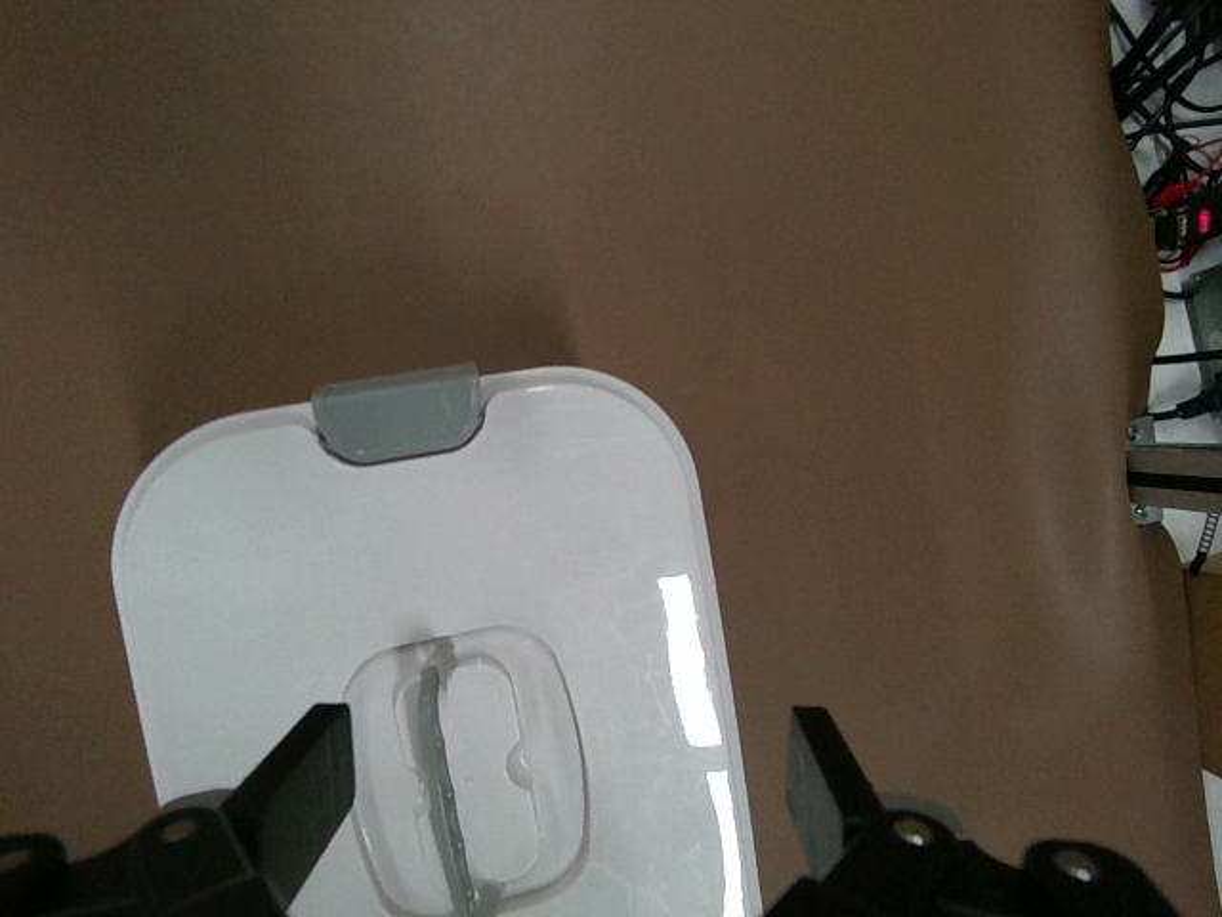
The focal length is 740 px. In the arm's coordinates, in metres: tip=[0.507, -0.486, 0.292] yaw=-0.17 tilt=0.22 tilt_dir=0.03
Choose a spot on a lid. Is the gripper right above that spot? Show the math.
Lid: pixel (503, 600)
Going straight down, the gripper lands at: (518, 601)
Offset right in the image: about -0.006 m
Offset up in the image: about 0.001 m
Image right, in the arm's axes = (cos(yaw), sin(yaw)) = (cos(-0.17), sin(-0.17)) = (0.986, -0.169)
Image up, in the arm's axes = (-sin(yaw), cos(yaw)) = (0.169, 0.986)
Move = offset right * image right + offset up * image up = -0.006 * (0.986, -0.169) + 0.001 * (0.169, 0.986) = (-0.006, 0.002) m
Goal = tip + move = (0.507, -0.486) + (-0.006, 0.002) = (0.501, -0.484) m
Distance to move = sqrt((-0.006)^2 + 0.002^2) = 0.006 m
Lined up (within 0.02 m)? 0.006 < 0.02, so yes
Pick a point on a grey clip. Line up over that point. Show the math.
Grey clip: pixel (388, 419)
Going straight down, the gripper lands at: (518, 601)
Offset right in the image: about -0.049 m
Offset up in the image: about 0.077 m
Image right, in the arm's axes = (cos(yaw), sin(yaw)) = (cos(-0.17), sin(-0.17)) = (0.986, -0.169)
Image up, in the arm's axes = (-sin(yaw), cos(yaw)) = (0.169, 0.986)
Move = offset right * image right + offset up * image up = -0.049 * (0.986, -0.169) + 0.077 * (0.169, 0.986) = (-0.035, 0.084) m
Goal = tip + move = (0.507, -0.486) + (-0.035, 0.084) = (0.472, -0.402) m
Distance to move = sqrt((-0.035)^2 + 0.084^2) = 0.091 m
Lined up to begin with (within 0.02 m)? 0.091 >= 0.02, so no
